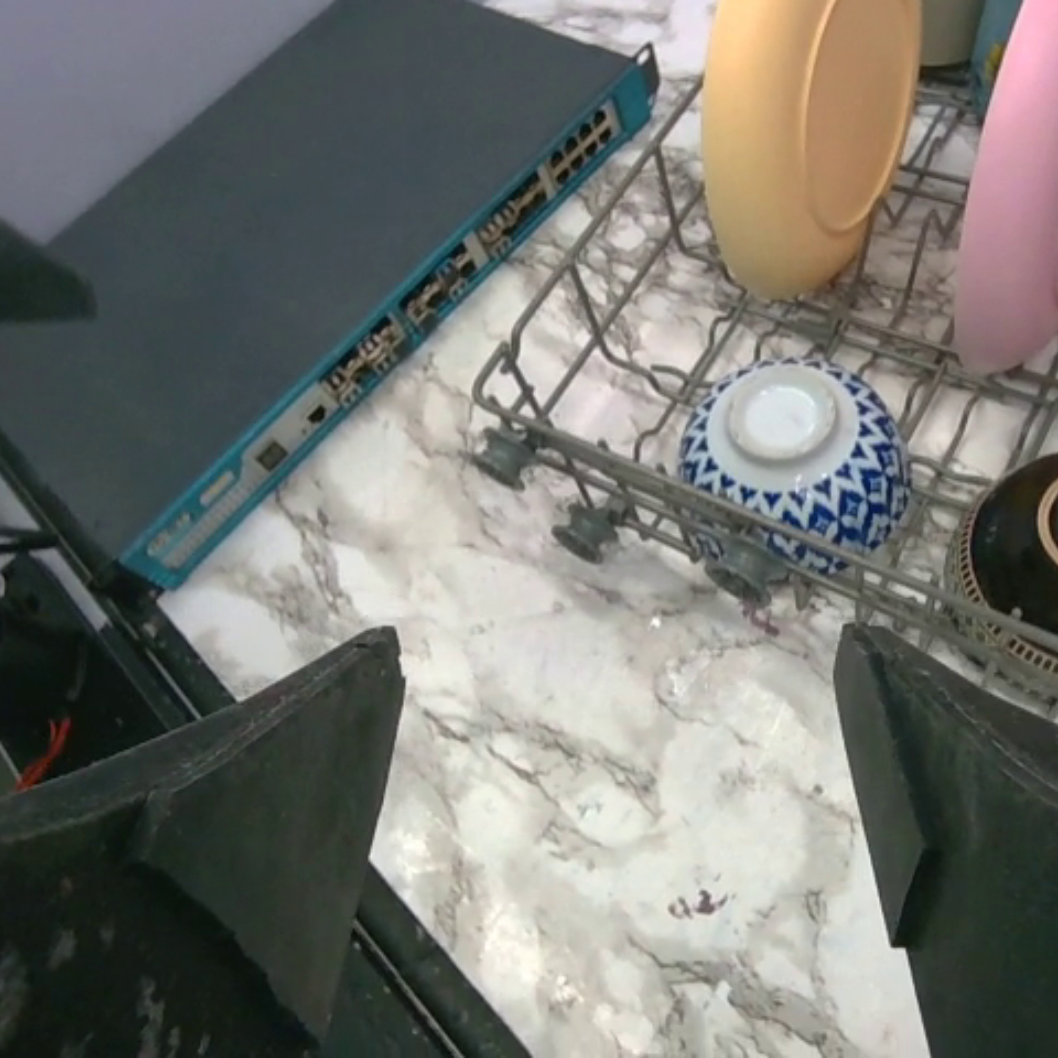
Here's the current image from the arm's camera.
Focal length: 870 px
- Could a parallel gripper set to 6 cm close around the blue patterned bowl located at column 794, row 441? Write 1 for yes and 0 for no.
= 0
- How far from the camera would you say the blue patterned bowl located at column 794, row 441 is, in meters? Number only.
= 0.384
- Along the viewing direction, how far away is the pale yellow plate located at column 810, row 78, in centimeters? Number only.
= 36.9
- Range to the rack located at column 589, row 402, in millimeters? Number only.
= 501
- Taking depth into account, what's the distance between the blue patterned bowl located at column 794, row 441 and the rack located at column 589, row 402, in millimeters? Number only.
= 158
